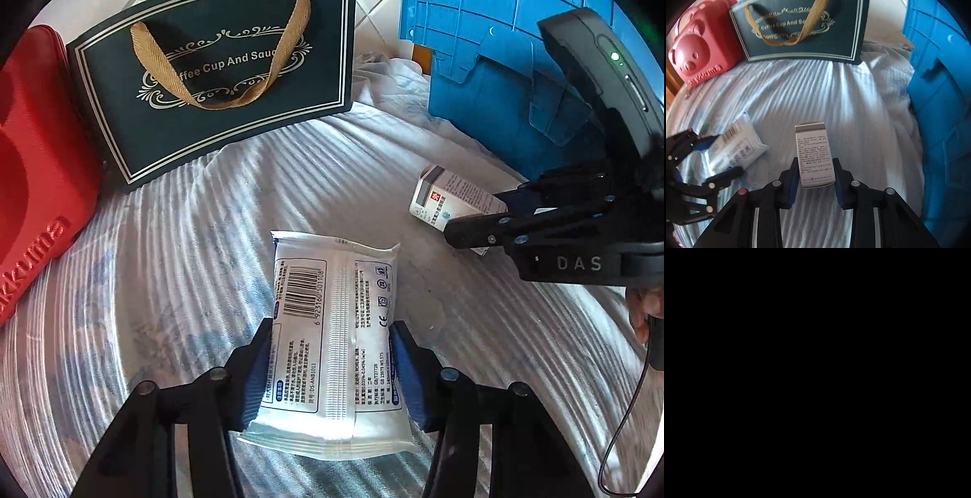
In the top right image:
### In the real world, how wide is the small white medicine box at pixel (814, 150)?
2.9 cm

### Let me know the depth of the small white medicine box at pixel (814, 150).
10.3 cm

